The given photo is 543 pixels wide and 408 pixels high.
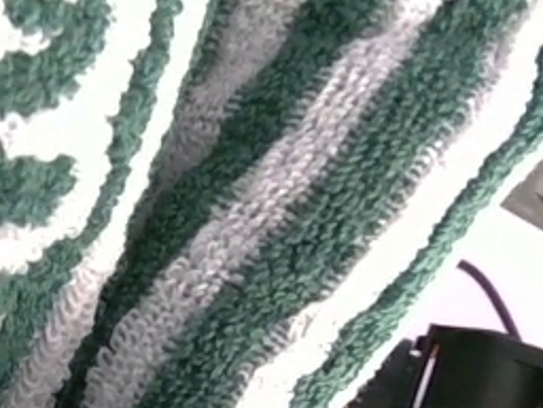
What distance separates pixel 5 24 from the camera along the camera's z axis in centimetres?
7.9

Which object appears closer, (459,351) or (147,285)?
(147,285)

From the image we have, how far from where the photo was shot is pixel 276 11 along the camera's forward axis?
0.118 m

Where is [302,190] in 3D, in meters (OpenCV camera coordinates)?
(0.004, -0.002, 0.108)

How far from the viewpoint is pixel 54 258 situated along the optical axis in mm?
96

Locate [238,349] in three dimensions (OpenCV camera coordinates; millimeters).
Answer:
(-4, 18, 102)

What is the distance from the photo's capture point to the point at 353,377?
11.4 centimetres

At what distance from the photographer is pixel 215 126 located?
0.382 ft

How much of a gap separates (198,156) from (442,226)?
1.34 inches

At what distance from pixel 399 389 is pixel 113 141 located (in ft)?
1.379

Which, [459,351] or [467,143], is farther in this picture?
[459,351]

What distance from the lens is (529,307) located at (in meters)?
0.832

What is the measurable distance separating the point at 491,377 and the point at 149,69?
0.410 m

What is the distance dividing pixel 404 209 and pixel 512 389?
0.393 metres

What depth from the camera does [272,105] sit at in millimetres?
113

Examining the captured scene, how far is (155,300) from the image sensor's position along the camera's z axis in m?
0.104

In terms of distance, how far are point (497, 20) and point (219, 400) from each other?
5.9cm

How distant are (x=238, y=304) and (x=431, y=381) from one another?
41.0 centimetres

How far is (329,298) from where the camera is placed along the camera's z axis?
107 millimetres

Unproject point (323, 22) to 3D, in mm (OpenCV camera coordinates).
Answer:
(7, -24, 116)

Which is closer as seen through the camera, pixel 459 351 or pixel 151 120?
pixel 151 120
